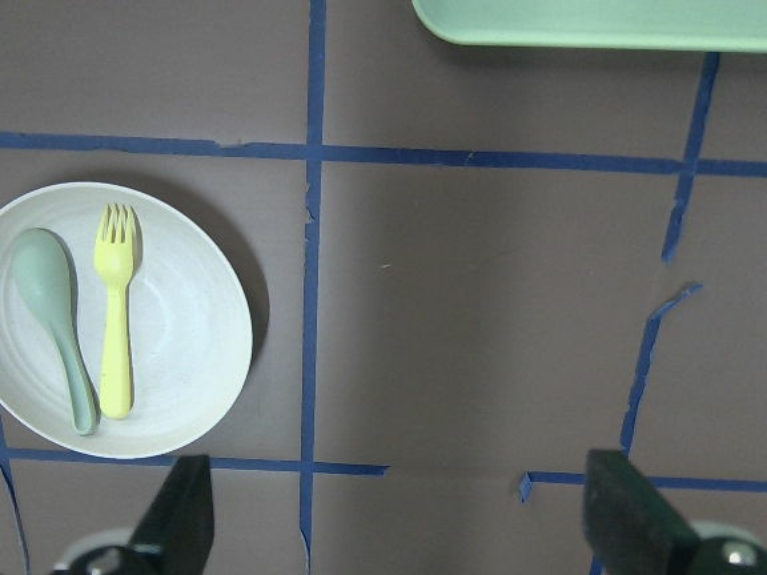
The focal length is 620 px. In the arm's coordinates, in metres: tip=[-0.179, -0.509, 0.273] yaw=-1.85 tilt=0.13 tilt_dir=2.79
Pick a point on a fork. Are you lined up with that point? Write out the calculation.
Fork: at (117, 229)
Going straight down, the gripper lands at: (380, 241)
Gap right in the image ≈ -0.173 m
Gap up in the image ≈ 0.013 m
Image right, in the arm's axes = (cos(yaw), sin(yaw)) = (cos(-1.85), sin(-1.85)) = (-0.276, -0.961)
Image up, in the arm's axes = (-sin(yaw), cos(yaw)) = (0.961, -0.276)
Move = gap right * image right + gap up * image up = -0.173 * (-0.276, -0.961) + 0.013 * (0.961, -0.276) = (0.060, 0.163) m
New position = tip + move = (-0.179, -0.509) + (0.060, 0.163) = (-0.119, -0.346) m
Distance to move = sqrt(0.060^2 + 0.163^2) = 0.174 m
Lined up (within 0.02 m)? 0.174 >= 0.02, so no
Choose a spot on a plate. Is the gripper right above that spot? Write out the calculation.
Plate: at (188, 312)
Going straight down, the gripper lands at: (380, 241)
Gap right in the image ≈ -0.136 m
Gap up in the image ≈ -0.048 m
Image right, in the arm's axes = (cos(yaw), sin(yaw)) = (cos(-1.85), sin(-1.85)) = (-0.276, -0.961)
Image up, in the arm's axes = (-sin(yaw), cos(yaw)) = (0.961, -0.276)
Move = gap right * image right + gap up * image up = -0.136 * (-0.276, -0.961) + (-0.048) * (0.961, -0.276) = (-0.009, 0.144) m
New position = tip + move = (-0.179, -0.509) + (-0.009, 0.144) = (-0.188, -0.365) m
Distance to move = sqrt((-0.009)^2 + 0.144^2) = 0.144 m
Lined up (within 0.02 m)? 0.144 >= 0.02, so no
